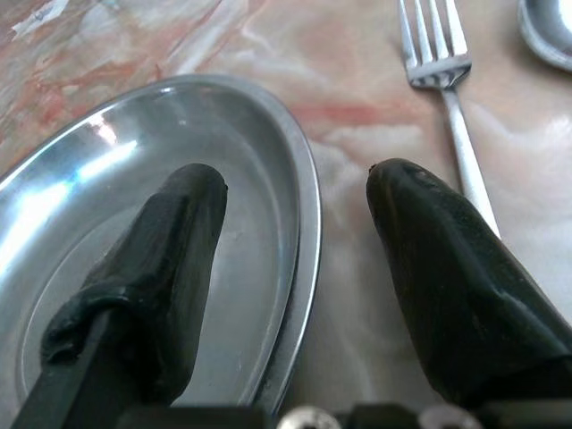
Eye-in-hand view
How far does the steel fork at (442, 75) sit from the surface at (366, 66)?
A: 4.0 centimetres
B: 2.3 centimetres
A
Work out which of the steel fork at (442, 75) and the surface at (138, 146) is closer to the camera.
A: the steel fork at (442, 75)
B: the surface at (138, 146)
A
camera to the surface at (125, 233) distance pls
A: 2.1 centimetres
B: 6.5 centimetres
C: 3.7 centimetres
B
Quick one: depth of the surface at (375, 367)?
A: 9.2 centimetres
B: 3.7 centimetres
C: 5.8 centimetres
A
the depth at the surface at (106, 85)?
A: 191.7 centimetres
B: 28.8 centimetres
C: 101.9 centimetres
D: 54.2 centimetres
B
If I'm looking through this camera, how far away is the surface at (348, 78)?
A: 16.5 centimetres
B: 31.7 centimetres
A
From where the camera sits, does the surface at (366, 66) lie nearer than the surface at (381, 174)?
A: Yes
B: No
B
